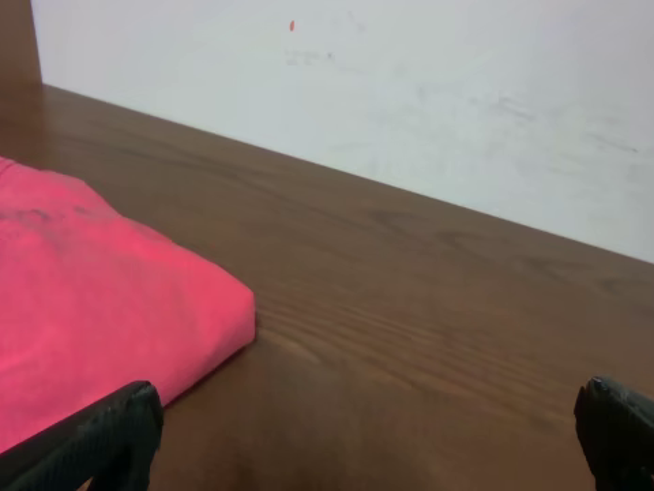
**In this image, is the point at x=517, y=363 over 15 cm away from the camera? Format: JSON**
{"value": true}

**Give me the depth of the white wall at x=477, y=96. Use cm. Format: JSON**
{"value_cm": 52.7}

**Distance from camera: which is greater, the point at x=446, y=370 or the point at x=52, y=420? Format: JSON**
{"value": "point at x=446, y=370"}

